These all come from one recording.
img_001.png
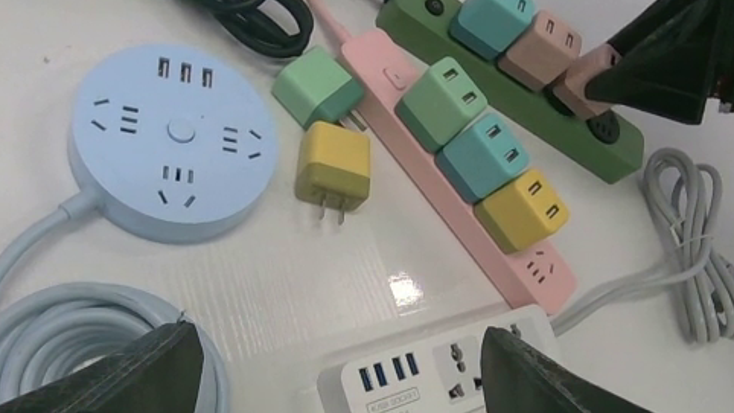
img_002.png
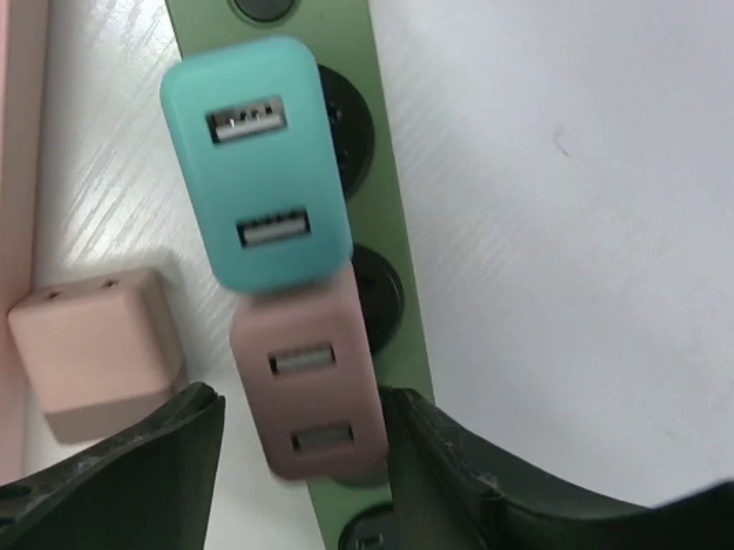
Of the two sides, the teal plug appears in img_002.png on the left.
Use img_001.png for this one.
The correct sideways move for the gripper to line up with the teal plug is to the right.
